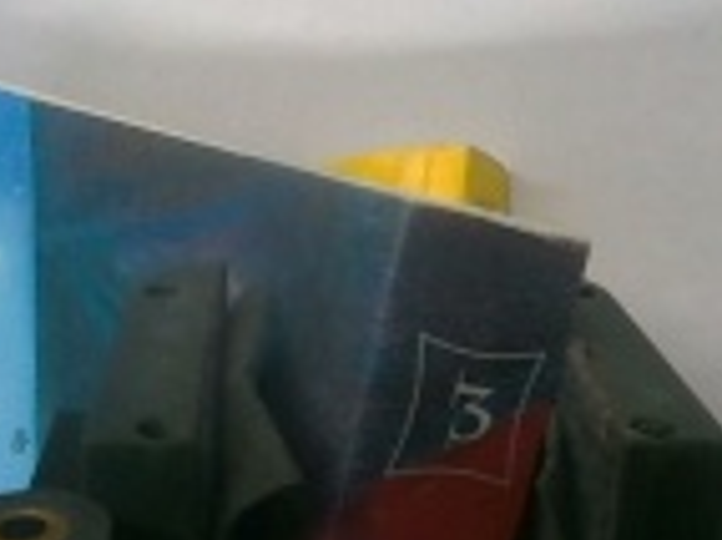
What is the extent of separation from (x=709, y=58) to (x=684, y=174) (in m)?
0.016

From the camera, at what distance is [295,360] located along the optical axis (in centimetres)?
9.1

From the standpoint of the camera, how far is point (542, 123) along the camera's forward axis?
0.164 m

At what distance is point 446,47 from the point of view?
17.5 cm

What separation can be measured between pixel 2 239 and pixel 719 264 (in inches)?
4.19

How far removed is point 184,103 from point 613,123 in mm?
83

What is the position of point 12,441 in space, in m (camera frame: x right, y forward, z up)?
(-0.052, 0.159, -0.026)

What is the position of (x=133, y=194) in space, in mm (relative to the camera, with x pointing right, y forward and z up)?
(-31, 149, 10)

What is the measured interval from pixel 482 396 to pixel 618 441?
0.014 meters

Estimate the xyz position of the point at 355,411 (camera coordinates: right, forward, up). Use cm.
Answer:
(-0.1, 8.3, -1.1)

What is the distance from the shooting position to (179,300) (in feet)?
0.323

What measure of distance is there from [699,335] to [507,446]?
66mm

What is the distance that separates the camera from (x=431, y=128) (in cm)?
17.4

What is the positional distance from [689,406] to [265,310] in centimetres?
3.7

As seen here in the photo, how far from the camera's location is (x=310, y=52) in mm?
190

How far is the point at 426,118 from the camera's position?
175 mm

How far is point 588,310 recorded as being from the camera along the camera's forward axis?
9.8cm

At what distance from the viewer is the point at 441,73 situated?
0.175m
